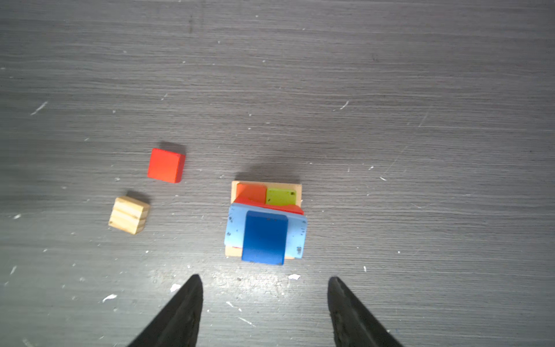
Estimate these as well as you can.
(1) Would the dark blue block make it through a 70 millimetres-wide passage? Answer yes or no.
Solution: Yes.
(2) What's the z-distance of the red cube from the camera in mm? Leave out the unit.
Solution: 204
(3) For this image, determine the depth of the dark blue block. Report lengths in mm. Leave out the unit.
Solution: 131
